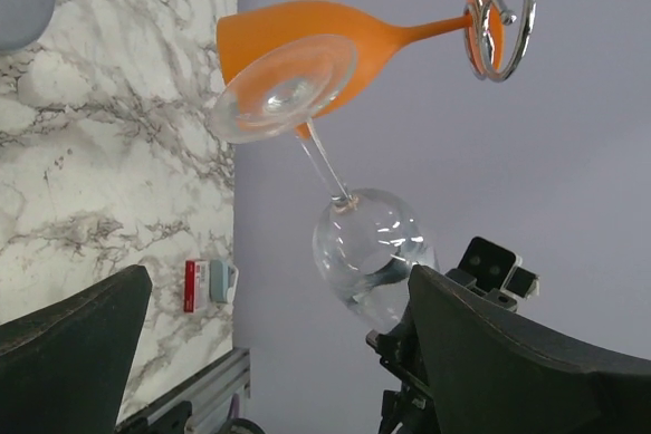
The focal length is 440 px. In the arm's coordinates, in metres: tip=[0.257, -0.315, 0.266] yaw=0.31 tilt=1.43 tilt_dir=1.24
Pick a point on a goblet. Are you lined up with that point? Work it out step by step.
Goblet: pixel (369, 242)
Spot straight below the gripper: left of the picture
Gap right in the picture ~ 0.097 m
Gap up in the picture ~ 0.009 m
Picture right, in the arm's axes = (cos(yaw), sin(yaw)) = (cos(0.31), sin(0.31)) = (0.952, 0.305)
Picture up, in the arm's axes = (-sin(yaw), cos(yaw)) = (-0.305, 0.952)
Move = gap right * picture right + gap up * picture up = 0.097 * (0.952, 0.305) + 0.009 * (-0.305, 0.952) = (0.090, 0.038) m
Target = tip + move = (0.257, -0.315) + (0.090, 0.038) = (0.347, -0.277) m
Distance to move = sqrt(0.090**2 + 0.038**2) = 0.098 m
Lined up (within 0.02 m)? 0.098 >= 0.02, so no
